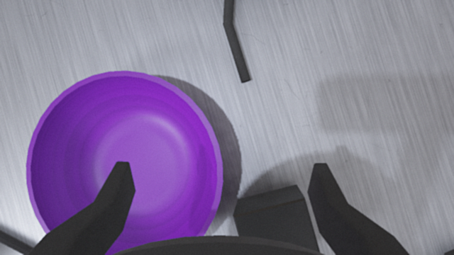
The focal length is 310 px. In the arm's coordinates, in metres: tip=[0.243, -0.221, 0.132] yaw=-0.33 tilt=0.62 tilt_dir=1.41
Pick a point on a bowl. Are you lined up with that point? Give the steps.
Bowl: at (135, 135)
Going straight down, the gripper lands at: (237, 157)
Offset right in the picture ≈ -0.066 m
Offset up in the picture ≈ 0.013 m
Picture right, in the arm's axes = (cos(yaw), sin(yaw)) = (cos(-0.33), sin(-0.33)) = (0.946, -0.324)
Picture up, in the arm's axes = (-sin(yaw), cos(yaw)) = (0.324, 0.946)
Move = offset right × picture right + offset up × picture up = -0.066 × (0.946, -0.324) + 0.013 × (0.324, 0.946) = (-0.058, 0.034) m
Goal = tip + move = (0.243, -0.221) + (-0.058, 0.034) = (0.185, -0.187) m
Distance to move = √((-0.058)² + 0.034²) = 0.067 m
Lined up (within 0.02 m)? 0.067 ≥ 0.02, so no
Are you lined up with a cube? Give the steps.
Cube: at (277, 217)
Going straight down, the gripper lands at: (237, 157)
Offset right in the picture ≈ 0.024 m
Offset up in the picture ≈ -0.026 m
Picture right, in the arm's axes = (cos(yaw), sin(yaw)) = (cos(-0.33), sin(-0.33)) = (0.946, -0.324)
Picture up, in the arm's axes = (-sin(yaw), cos(yaw)) = (0.324, 0.946)
Move = offset right × picture right + offset up × picture up = 0.024 × (0.946, -0.324) + (-0.026) × (0.324, 0.946) = (0.014, -0.032) m
Goal = tip + move = (0.243, -0.221) + (0.014, -0.032) = (0.257, -0.253) m
Distance to move = √(0.014² + (-0.032)²) = 0.035 m
Lined up (within 0.02 m)? 0.035 ≥ 0.02, so no
